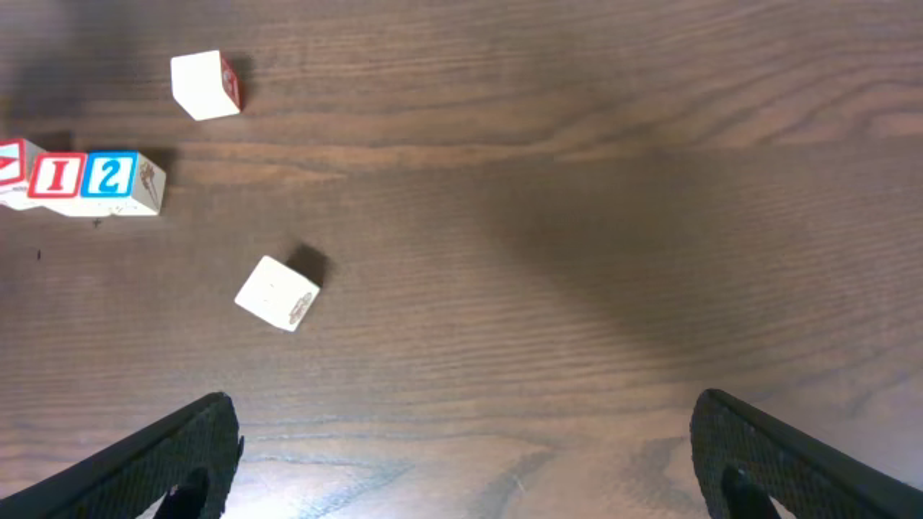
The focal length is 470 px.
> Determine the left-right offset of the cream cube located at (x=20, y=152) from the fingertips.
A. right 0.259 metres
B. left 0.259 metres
B. left 0.259 metres
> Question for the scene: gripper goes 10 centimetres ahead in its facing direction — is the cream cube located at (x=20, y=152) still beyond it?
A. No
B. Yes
B. Yes
